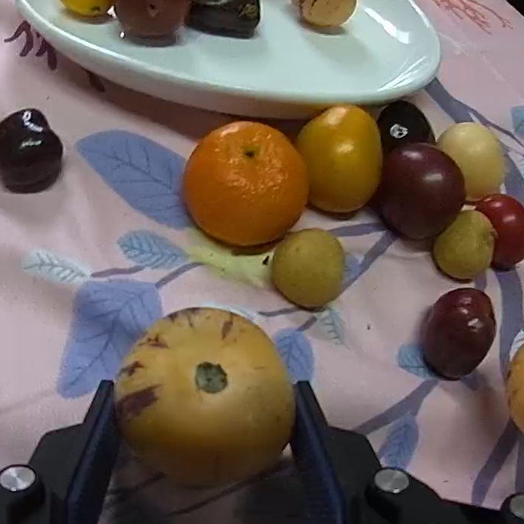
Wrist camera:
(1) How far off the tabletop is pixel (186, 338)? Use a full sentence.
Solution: Measured up from the tabletop, pixel (186, 338) is at 0.035 m.
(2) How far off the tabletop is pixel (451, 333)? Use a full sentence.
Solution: Measured up from the tabletop, pixel (451, 333) is at 0.017 m.
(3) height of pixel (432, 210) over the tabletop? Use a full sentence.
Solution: Measured up from the tabletop, pixel (432, 210) is at 0.020 m.
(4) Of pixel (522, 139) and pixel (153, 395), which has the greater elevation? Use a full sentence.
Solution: The one that's higher is pixel (153, 395).
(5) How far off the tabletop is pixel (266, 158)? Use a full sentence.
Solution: Relative to the tabletop, the height of pixel (266, 158) is 0.030 m.
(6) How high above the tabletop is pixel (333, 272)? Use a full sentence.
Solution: Pixel (333, 272) is 0.016 m above the tabletop.
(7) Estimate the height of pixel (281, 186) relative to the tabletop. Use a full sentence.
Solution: Relative to the tabletop, the height of pixel (281, 186) is 0.026 m.
